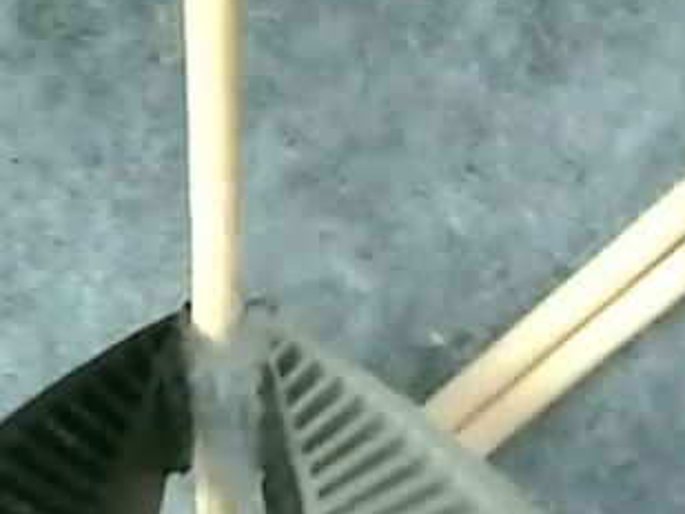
- which is nearer, the spot at 442,382 or the spot at 209,433
= spot at 209,433
- I'd like the distance from the camera to the spot at 282,368. (Unit: cm) Leave out the unit.
= 12.1
- How far does the camera sit from the spot at 178,227, in cm? Leave out the unit.
= 14.1
- Please report the distance between the lens and the spot at 584,202. (Unit: cm) Leave out the unit.
= 14.0
- Tell me the distance between the camera and the spot at 533,300. (Unit: cm) Leave out the unit.
= 14.6
- Where along the depth axis is the spot at 593,386, counting from the camera, in cm? Leave out the unit.
= 15.1
- what's the real distance the spot at 209,433 to the spot at 178,227
(Unit: cm) Leave out the unit.
= 3.0
